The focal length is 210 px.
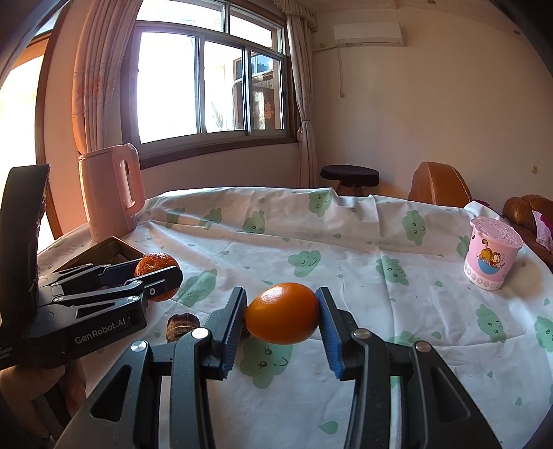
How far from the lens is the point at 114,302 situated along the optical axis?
8.7 centimetres

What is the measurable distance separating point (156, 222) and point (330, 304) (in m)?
0.453

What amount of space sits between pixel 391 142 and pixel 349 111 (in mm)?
592

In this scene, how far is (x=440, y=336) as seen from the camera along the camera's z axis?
15.3 cm

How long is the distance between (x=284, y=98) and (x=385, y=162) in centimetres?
131.2

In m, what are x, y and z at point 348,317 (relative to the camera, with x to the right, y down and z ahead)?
(0.032, 0.036, 0.088)

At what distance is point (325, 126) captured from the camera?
2239 millimetres

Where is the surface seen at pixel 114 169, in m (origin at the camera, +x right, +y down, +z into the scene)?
(-0.370, -0.153, 0.351)

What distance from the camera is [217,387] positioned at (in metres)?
0.137

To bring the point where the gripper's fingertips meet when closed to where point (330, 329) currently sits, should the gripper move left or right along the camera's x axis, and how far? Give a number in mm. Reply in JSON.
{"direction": "right", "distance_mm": 21}

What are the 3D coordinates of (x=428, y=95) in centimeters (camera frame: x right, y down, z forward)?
(156.5, -149.0, 141.1)

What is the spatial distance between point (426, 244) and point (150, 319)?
413 millimetres

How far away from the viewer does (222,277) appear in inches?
10.64

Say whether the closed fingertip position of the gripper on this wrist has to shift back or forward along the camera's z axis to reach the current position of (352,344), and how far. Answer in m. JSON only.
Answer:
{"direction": "back", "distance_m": 0.058}

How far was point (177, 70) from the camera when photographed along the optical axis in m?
1.015

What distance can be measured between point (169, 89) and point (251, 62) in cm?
90.3

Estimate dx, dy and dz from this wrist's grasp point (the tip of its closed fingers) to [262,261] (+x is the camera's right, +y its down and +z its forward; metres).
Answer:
(-0.025, -0.003, 0.176)

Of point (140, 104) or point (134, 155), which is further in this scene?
point (140, 104)

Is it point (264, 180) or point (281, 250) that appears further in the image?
point (264, 180)

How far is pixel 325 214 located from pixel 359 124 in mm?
2230

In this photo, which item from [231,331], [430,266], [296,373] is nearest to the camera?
[231,331]

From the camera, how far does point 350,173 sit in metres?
1.828

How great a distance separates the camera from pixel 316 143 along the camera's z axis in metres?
2.381

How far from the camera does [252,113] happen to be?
1.705 m

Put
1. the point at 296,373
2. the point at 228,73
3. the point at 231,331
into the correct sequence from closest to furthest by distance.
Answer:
the point at 231,331
the point at 296,373
the point at 228,73

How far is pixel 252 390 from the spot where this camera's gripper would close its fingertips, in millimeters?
88
